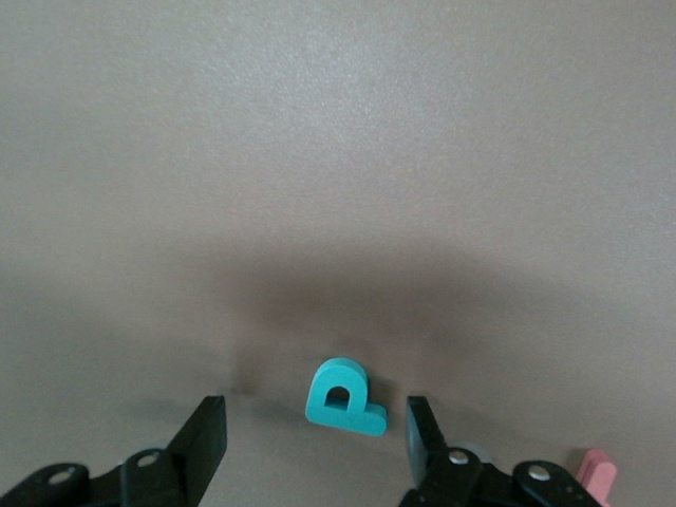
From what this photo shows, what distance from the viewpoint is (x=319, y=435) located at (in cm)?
16.6

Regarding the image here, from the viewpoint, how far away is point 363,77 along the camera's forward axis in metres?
0.142

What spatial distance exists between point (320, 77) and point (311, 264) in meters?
0.066

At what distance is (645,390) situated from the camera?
0.522 ft

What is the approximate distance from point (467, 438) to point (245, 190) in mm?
131

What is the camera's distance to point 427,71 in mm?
141

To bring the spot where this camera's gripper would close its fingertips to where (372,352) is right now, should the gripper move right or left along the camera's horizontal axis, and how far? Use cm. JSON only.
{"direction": "right", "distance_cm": 2.2}

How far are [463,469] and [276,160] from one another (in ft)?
0.373

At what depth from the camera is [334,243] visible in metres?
0.152

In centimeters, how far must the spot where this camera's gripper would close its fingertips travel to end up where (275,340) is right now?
3.4

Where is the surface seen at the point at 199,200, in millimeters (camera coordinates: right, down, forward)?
(-52, -21, 151)

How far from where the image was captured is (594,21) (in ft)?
0.449

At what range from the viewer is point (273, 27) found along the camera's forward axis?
0.140 metres

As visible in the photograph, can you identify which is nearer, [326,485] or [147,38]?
[147,38]

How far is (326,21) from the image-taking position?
13.9cm

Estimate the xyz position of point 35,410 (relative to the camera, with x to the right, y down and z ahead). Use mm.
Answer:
(-126, 63, 167)

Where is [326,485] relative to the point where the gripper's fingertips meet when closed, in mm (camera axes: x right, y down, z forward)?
(4, 32, 5)

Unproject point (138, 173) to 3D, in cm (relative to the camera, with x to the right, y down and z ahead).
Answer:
(-7.4, -3.1, 15.0)

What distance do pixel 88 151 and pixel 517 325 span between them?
0.567ft

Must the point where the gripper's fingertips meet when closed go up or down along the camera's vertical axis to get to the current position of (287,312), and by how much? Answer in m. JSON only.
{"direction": "up", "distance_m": 0.042}

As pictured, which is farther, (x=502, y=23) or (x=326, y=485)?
(x=326, y=485)

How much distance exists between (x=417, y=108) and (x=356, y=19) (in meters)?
0.036

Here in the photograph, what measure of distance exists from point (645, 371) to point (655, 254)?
0.152ft

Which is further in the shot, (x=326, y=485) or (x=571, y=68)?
(x=326, y=485)

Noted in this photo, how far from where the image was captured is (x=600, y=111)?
0.142 meters
